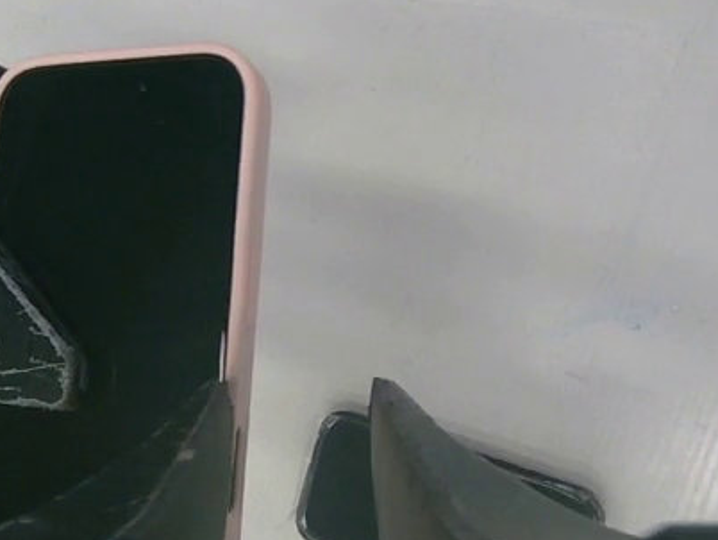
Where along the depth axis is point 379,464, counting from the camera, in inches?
Point 379,464 sits about 4.6 inches away.

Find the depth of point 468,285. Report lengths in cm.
Looks like 37.8 centimetres.

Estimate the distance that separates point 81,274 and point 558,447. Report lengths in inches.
I get 10.4 inches.

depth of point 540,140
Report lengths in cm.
That's 37.8 centimetres.

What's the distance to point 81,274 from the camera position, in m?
Depth: 0.160 metres.

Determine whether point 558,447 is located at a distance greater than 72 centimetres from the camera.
No.

